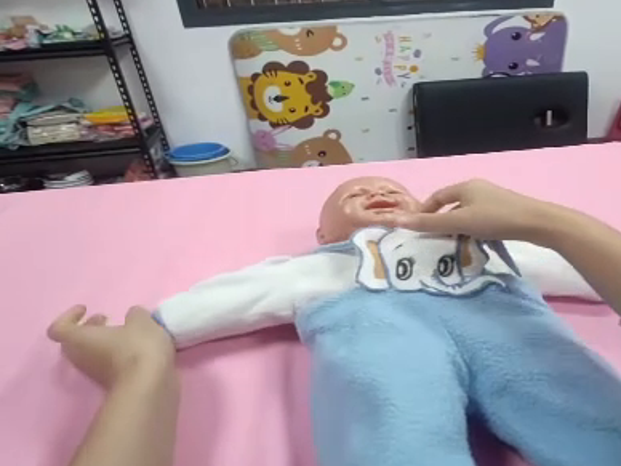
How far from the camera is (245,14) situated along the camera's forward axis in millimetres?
2260

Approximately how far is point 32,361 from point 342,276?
27.6 centimetres

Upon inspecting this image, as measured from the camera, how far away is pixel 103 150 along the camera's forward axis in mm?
2278

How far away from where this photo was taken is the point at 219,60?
217.1 centimetres

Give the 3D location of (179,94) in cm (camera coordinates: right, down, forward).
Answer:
(-57.4, -82.3, 227.1)

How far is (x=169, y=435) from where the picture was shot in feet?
1.062

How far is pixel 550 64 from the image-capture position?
2.346 metres

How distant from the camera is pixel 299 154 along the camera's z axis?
2.338 meters

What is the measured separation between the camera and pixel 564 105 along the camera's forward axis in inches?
90.91

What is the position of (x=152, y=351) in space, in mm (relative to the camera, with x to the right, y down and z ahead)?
(-104, 105, 368)

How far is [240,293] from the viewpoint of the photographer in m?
0.437

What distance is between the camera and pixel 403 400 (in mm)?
284

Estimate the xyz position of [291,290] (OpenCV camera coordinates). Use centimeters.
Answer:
(-1.4, 6.0, 42.5)
